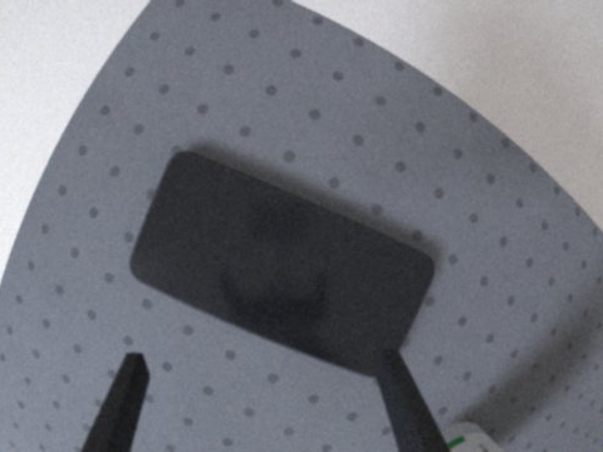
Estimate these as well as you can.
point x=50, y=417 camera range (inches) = 7
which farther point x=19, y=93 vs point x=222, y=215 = point x=19, y=93
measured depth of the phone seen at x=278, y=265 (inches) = 7
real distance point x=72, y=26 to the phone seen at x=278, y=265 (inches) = 55
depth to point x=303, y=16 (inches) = 7
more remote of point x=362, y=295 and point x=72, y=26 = point x=72, y=26
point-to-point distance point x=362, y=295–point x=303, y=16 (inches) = 6
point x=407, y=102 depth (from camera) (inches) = 7
